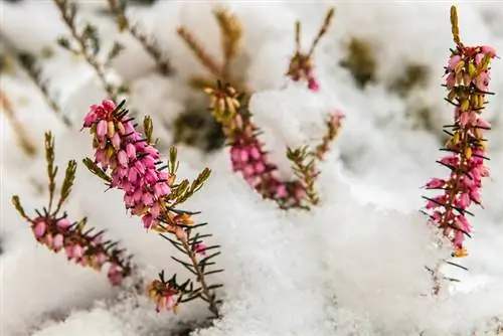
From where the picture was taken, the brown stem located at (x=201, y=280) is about 37.5 centimetres away.
